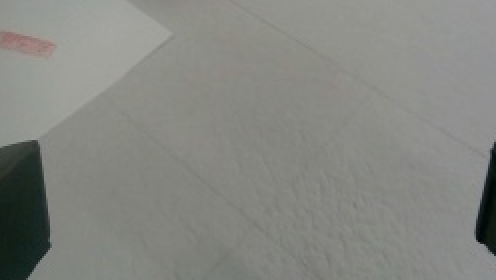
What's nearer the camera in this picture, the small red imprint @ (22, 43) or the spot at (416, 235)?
The spot at (416, 235).
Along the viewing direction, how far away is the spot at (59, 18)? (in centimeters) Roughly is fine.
Close to 23 centimeters.
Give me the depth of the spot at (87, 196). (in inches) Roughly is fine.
Looks like 7 inches.
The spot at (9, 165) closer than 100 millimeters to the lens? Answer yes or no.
yes
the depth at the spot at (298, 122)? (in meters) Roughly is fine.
About 0.20 meters from the camera.
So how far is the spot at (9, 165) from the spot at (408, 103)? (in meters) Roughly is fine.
Estimated: 0.18 meters.
